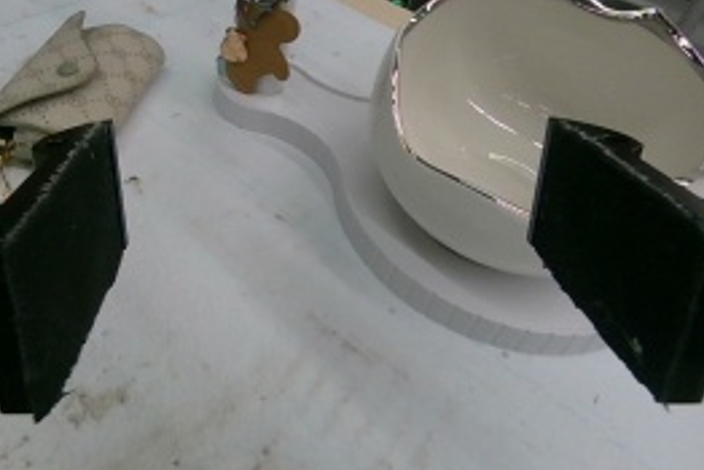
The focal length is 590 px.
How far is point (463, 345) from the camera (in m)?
0.242
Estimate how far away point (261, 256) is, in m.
0.264
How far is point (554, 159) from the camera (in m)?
0.103
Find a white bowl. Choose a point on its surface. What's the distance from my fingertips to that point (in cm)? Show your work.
Where the fingertips would meet: at (327, 221), depth: about 11.2 cm
White bowl: at (530, 47), depth: about 27.8 cm
Forward = object depth - fingertip depth = 27.8 - 11.2 = 16.6 cm
Right of the fingertips: about 11.0 cm
Down from the fingertips: about -7.3 cm
Total distance = sqrt(forward^2 + right^2 + down^2) = sqrt(16.6^2 + 11.0^2 + (-7.3)^2) = 21.2 cm
